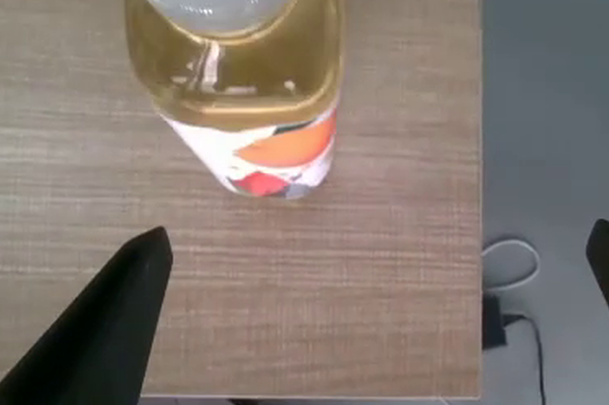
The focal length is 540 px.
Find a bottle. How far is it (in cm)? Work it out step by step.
Location: (235, 75)
Endpoints: (146, 87), (338, 87)
Span in pixels = 338 - 146 = 192 px
Actual span ≈ 5.5 cm
Depth = focal length · actual span / span in pixels = 540 · 5.5 / 192 = 15.5 cm
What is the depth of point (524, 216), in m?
1.060
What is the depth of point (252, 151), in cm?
18.5
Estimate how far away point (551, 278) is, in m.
1.052
